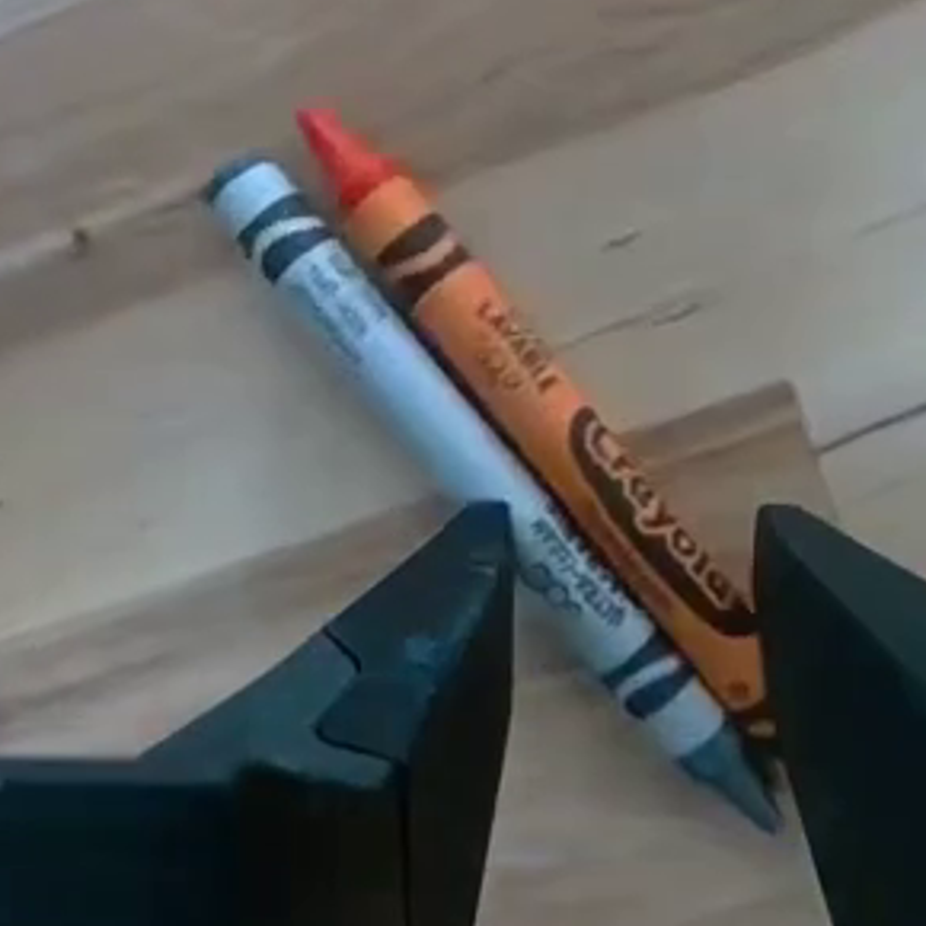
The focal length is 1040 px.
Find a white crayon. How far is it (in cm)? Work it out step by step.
Pixel: (285, 241)
Endpoints: (227, 168), (764, 822)
Size in pixels = √((764 - 227)² + (822 - 168)²) = 846 px
Physical size ≈ 9.1 cm
Distance from the camera = focal length · physical size / size in pixels = 1040 · 9.1 / 846 = 11.2 cm
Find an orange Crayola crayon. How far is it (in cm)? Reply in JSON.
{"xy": [400, 237], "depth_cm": 10.9}
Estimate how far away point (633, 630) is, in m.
0.11
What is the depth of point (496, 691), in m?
0.09
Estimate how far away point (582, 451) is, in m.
0.11
